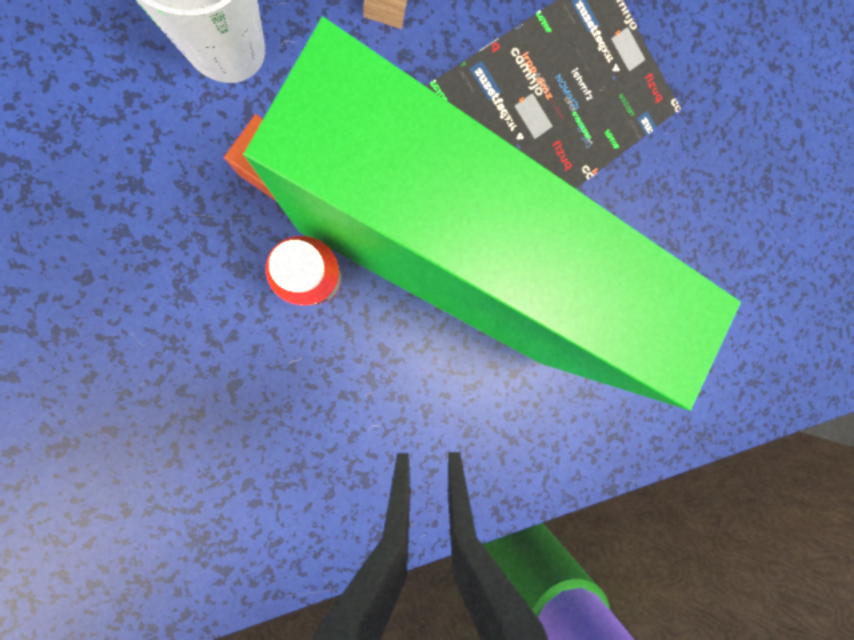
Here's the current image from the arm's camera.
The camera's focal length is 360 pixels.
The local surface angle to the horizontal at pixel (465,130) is 0°.
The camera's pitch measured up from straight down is 12°.
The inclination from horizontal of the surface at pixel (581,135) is 0°.
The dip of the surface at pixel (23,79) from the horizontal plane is 0°.
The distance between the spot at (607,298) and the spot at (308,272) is 6.5 inches.
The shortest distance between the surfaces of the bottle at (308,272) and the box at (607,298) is 0.2 inches.
